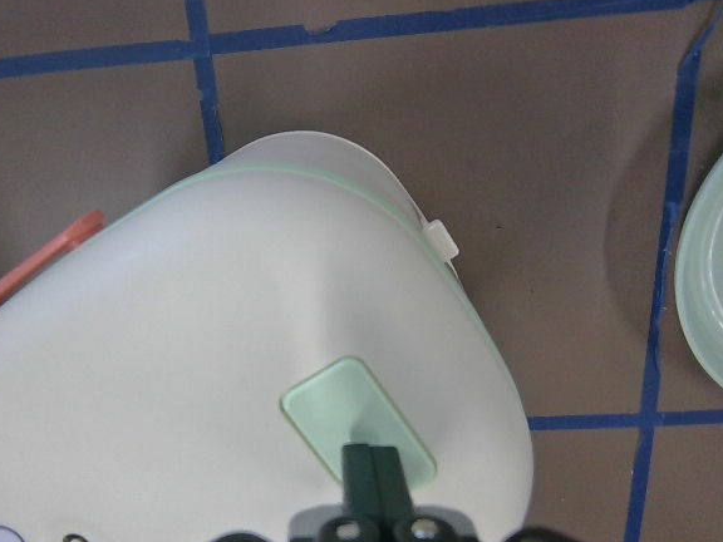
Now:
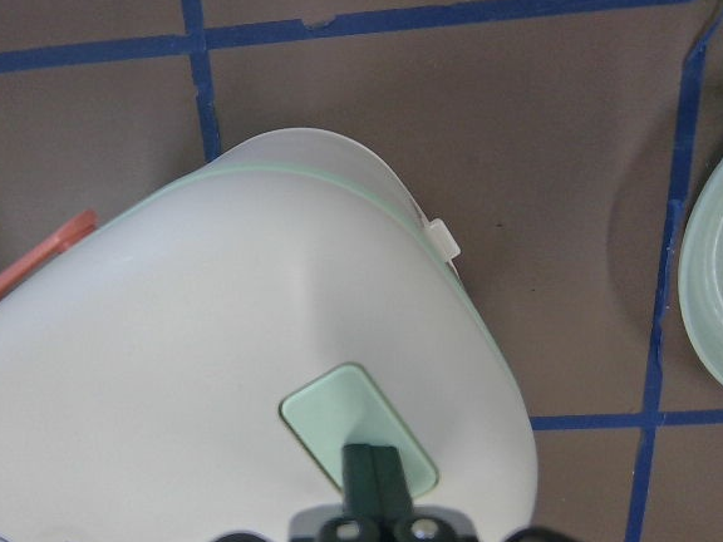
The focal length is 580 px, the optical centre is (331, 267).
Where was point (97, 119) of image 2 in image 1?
[102, 123]
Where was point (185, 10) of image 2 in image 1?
[189, 16]
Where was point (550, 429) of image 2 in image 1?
[548, 429]
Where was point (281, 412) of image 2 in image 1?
[282, 405]
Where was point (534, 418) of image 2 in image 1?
[532, 418]
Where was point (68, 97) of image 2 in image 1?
[74, 101]
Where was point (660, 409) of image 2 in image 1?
[658, 410]
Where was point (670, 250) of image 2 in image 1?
[667, 251]
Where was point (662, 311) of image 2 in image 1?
[659, 312]
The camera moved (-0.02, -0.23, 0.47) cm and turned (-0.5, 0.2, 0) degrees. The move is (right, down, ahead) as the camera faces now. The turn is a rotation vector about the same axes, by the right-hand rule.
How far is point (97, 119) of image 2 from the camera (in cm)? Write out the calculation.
Match in image 1: (102, 123)
Lens distortion: small
Without the rotation = (102, 123) rotated by (0.5, -0.2, 0) degrees = (99, 117)
Parallax in x = 99 - 97 = 2 px, too small to triangulate
Depth by eye ≈ 30.9 cm
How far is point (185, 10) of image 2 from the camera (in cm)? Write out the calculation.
Match in image 1: (189, 16)
Lens distortion: small
Without the rotation = (189, 16) rotated by (0.5, -0.2, 0) degrees = (186, 10)
Parallax in x = 186 - 185 = 1 px, too small to triangulate
Depth by eye ≈ 28.7 cm
